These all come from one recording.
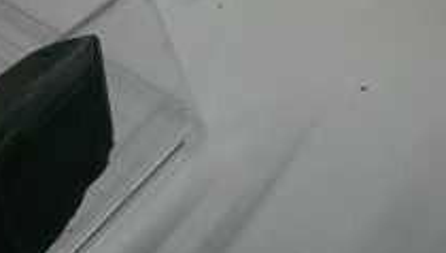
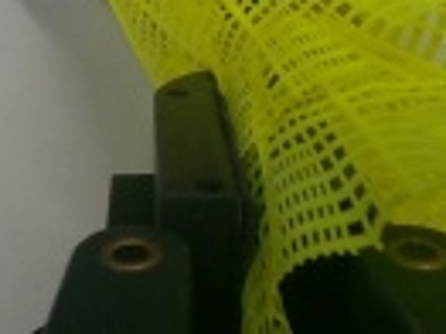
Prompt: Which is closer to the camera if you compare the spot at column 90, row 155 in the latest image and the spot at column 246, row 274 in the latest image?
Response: Looks like the spot at column 246, row 274 in the latest image.

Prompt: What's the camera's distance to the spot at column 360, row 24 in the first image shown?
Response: Estimated at 0.217m.

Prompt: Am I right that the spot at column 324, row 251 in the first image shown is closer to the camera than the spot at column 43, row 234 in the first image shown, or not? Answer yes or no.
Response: No

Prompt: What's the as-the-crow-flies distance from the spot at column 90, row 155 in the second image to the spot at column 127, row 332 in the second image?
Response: I'd say 0.082m.

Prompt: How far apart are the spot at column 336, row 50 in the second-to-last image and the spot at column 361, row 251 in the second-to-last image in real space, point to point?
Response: About 0.097m apart.

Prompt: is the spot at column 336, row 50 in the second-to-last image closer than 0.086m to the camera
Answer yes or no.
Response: No

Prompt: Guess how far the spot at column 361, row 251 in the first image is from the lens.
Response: Maybe 0.152m.

